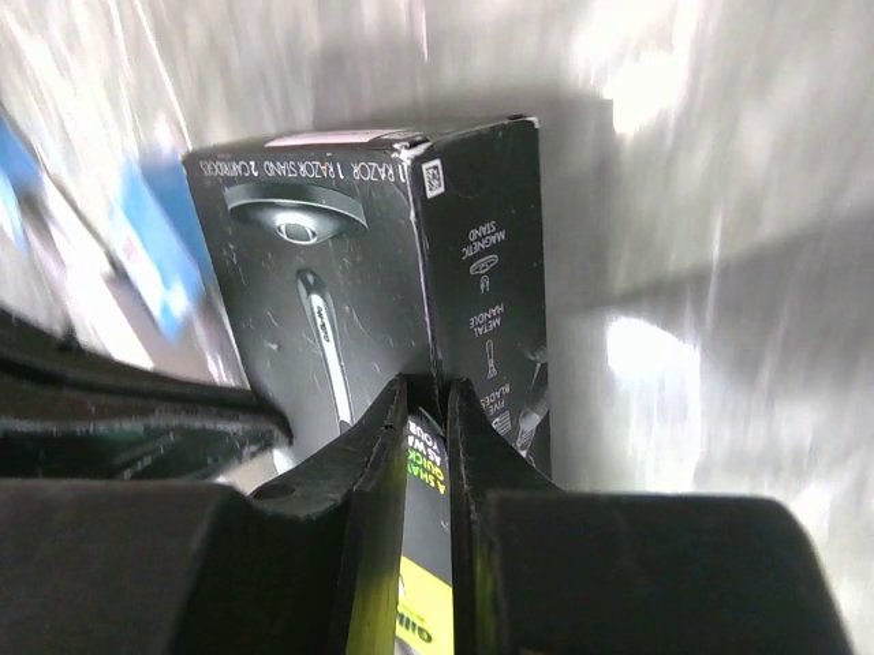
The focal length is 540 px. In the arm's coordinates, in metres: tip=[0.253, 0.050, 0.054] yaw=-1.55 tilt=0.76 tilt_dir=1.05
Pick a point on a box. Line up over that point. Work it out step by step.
Box: at (377, 253)
Going straight down, the gripper lands at: (516, 330)
Error right in the image ≈ -0.005 m
Error up in the image ≈ 0.043 m
Image right, in the arm's axes = (cos(yaw), sin(yaw)) = (cos(-1.55), sin(-1.55)) = (0.021, -1.000)
Image up, in the arm's axes = (-sin(yaw), cos(yaw)) = (1.000, 0.021)
Move = error right × image right + error up × image up = -0.005 × (0.021, -1.000) + 0.043 × (1.000, 0.021) = (0.043, 0.006) m
Goal = tip + move = (0.253, 0.050) + (0.043, 0.006) = (0.296, 0.056) m
Distance to move = √(0.043² + 0.006²) = 0.043 m
Lined up already (within 0.02 m)? 0.043 ≥ 0.02, so no
